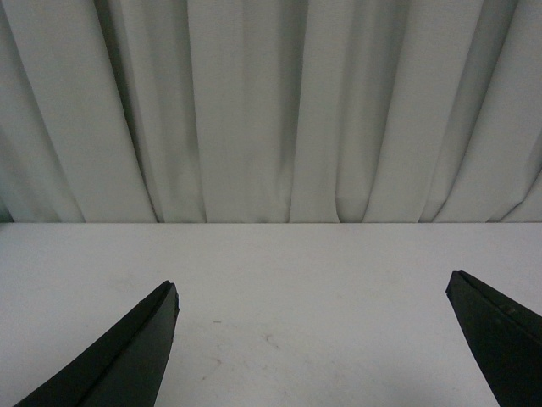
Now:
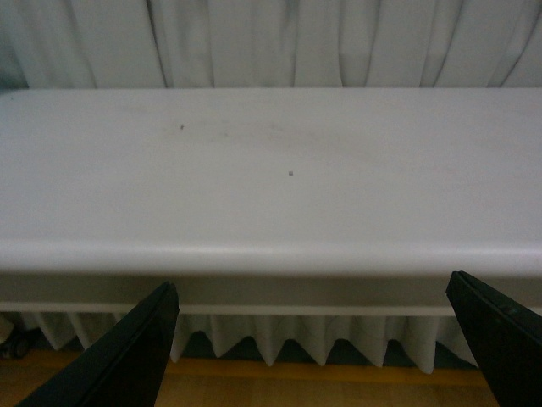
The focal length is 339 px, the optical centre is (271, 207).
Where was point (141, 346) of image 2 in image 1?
on the gripper
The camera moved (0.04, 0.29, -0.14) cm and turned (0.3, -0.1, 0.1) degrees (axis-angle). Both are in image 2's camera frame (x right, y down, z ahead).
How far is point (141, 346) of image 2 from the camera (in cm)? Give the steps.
In image 1: it moves with the camera, so can't triangulate
Depth: about 7.8 cm
